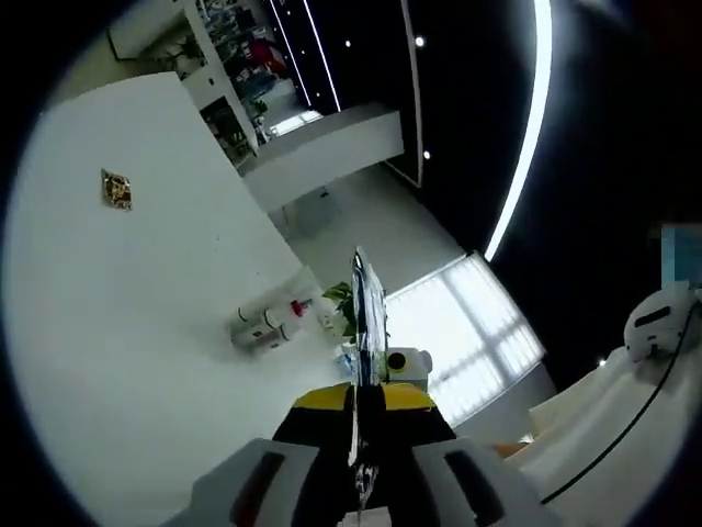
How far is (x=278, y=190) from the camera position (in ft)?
8.423

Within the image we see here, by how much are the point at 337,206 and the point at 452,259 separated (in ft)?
6.087

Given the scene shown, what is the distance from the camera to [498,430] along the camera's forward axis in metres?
1.883

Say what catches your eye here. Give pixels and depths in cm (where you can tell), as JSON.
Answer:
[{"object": "white worktop", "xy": [121, 331]}, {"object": "skincare bottles", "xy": [267, 324], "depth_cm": 34.7}, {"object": "white table", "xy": [121, 362]}]

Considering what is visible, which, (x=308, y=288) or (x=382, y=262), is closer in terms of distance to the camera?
(x=308, y=288)

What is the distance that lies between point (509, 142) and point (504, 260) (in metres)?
1.560

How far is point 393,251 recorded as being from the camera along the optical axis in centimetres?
298.7

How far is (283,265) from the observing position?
98.1cm

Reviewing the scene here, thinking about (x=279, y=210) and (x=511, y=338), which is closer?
(x=511, y=338)

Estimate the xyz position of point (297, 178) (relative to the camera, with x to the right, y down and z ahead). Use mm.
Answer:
(-775, -1213, 2572)

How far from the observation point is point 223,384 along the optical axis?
25.9 centimetres

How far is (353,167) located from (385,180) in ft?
3.252

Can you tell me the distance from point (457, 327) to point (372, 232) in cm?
168.5

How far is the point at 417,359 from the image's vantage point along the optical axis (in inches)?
10.71

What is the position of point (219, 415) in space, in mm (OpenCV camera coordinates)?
(-179, 174, 215)

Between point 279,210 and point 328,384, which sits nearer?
point 328,384

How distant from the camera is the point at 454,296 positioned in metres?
2.660

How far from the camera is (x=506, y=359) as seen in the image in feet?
7.376
